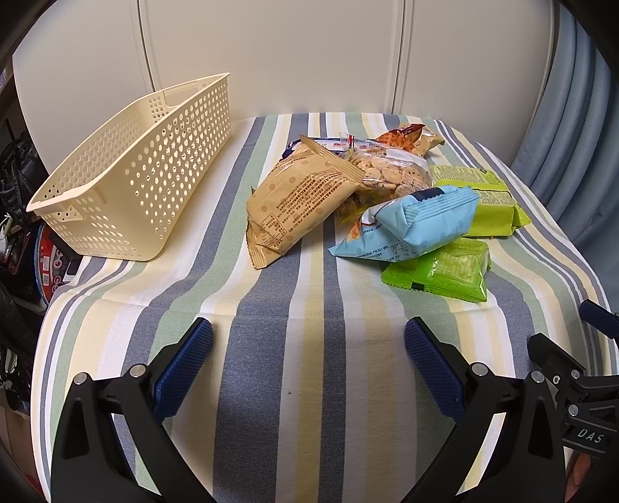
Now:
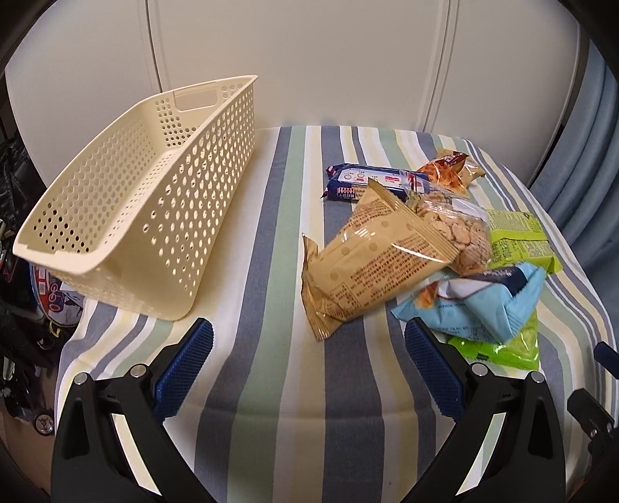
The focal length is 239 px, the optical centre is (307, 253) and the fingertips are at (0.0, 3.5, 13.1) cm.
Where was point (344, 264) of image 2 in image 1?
[271, 197]
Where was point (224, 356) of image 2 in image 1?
[177, 279]
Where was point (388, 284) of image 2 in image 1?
[306, 209]
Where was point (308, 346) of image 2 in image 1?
[246, 273]
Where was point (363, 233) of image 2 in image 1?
[286, 171]
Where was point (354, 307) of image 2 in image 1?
[282, 233]
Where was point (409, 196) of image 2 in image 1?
[346, 152]
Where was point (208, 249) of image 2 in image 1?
[180, 207]
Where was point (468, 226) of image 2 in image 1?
[401, 169]
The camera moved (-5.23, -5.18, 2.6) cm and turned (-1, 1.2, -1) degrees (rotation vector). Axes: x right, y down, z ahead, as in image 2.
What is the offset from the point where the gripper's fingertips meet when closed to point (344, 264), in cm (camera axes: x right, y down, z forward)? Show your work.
Same point in image 1: (271, 197)
Lens distortion: small
Corrected for the turn = (271, 197) rotated by (1, -1.2, 1) degrees = (267, 192)
Disparity in x = 267 - 344 = -77 px
Pixels from centre = 267 - 307 = -40 px
Depth = (focal length * move right - pixels from centre * move ahead) / disparity = (239 * (-5.23) - (-40) * 2.6) / (-77) = (-1249.97 - (-104)) / (-77) = -1145.97 / (-77) = 14.9 cm
Right of the camera = (x - centre x) * depth / focal length = (344 - 307) * 14.9 / 239 = 2.3 cm
Down from the camera = (y - centre y) * depth / focal length = (264 - 253) * 14.9 / 239 = 0.7 cm
Offset = (right, down, depth) - fingertips = (2.3, 0.7, 14.9) - (0.0, 3.5, 13.1) = (2.3, -2.8, 1.8) cm
Between the fingers? no
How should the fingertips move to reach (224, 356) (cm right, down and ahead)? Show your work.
Same point in image 1: (177, 279)
Lens distortion: too large to triangulate
Estimated depth: about 14.2 cm
Right of the camera: about -5.5 cm
Down from the camera: about 6.9 cm
Offset = (right, down, depth) - fingertips = (-5.5, 6.9, 14.2) - (0.0, 3.5, 13.1) = (-5.5, 3.4, 1.1) cm
Between the fingers? no
